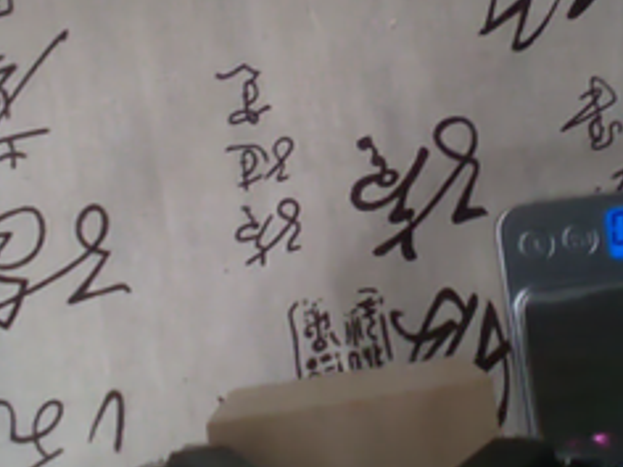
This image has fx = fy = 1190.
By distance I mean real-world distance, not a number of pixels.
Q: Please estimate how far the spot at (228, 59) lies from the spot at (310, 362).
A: 8.7 cm
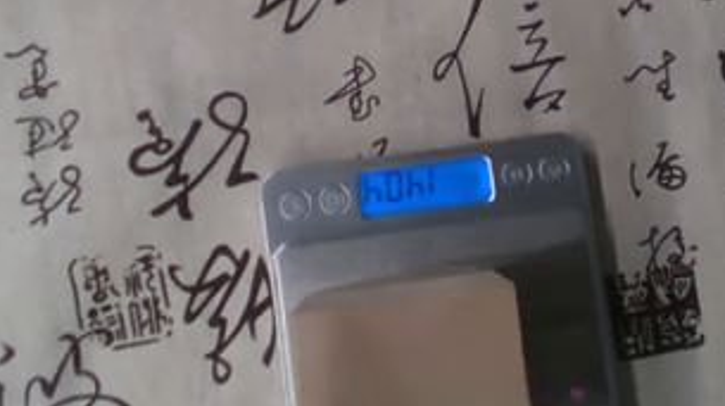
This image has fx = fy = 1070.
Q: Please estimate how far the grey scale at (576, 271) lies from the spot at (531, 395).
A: 4.0 cm
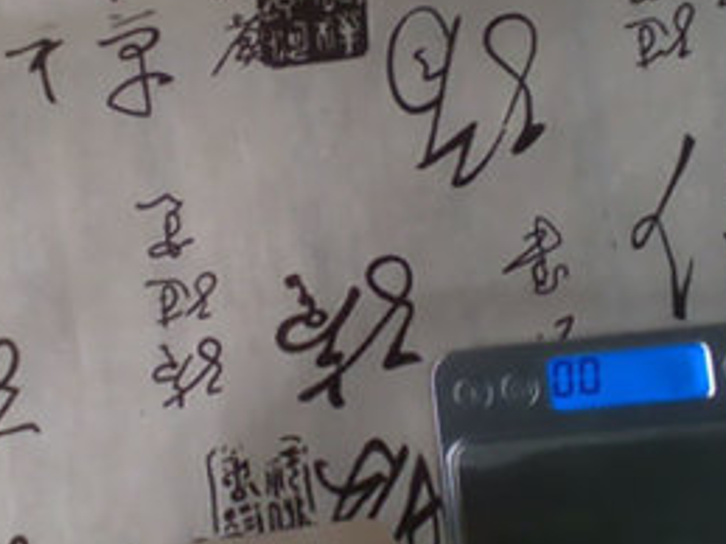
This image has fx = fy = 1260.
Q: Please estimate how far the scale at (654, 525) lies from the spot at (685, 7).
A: 13.7 cm
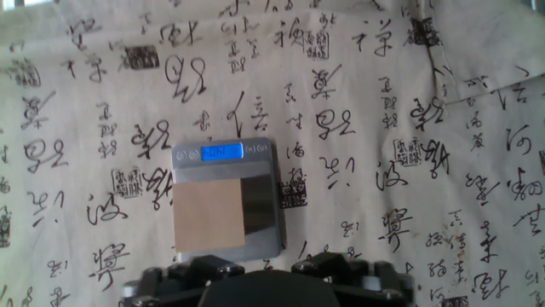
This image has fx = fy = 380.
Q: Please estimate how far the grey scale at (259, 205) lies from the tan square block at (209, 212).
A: 6.8 cm
